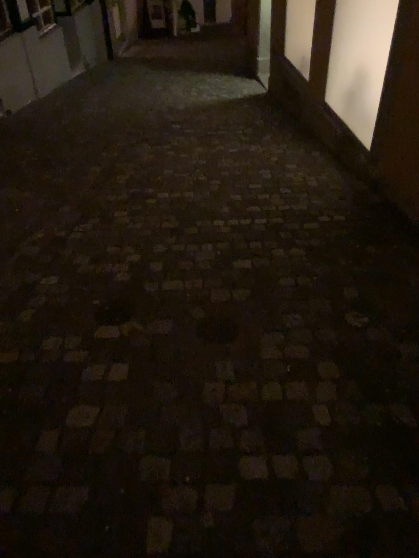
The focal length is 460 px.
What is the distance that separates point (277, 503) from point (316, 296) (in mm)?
1045

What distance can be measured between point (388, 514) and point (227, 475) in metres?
0.45

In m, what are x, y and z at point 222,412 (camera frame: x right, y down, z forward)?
(0.05, 0.47, 1.55)

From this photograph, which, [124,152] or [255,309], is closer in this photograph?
[255,309]

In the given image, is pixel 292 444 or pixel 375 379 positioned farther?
pixel 375 379

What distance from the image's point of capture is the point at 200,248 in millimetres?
2561

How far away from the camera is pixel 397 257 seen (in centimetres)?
238

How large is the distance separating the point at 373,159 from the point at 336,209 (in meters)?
0.50

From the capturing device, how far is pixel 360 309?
201 centimetres

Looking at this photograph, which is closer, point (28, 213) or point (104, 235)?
point (104, 235)

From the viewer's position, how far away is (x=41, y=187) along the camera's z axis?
3459 millimetres

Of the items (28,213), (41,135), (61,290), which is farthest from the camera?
(41,135)

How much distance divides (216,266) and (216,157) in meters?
1.87

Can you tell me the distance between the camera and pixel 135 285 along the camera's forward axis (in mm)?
2262

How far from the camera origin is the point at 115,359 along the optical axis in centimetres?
180

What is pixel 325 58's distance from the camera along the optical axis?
13.4ft

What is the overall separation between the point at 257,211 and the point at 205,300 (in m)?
1.04

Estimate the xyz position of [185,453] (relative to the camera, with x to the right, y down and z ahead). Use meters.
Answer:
(-0.07, 0.55, 1.41)

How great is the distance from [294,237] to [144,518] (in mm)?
1769

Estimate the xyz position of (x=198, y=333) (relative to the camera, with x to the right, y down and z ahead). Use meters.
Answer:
(-0.04, 0.25, 1.93)

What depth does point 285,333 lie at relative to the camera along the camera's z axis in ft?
6.24

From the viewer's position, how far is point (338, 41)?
3760mm

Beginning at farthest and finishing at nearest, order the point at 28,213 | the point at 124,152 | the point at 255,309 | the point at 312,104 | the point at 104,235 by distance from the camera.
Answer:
the point at 312,104, the point at 124,152, the point at 28,213, the point at 104,235, the point at 255,309
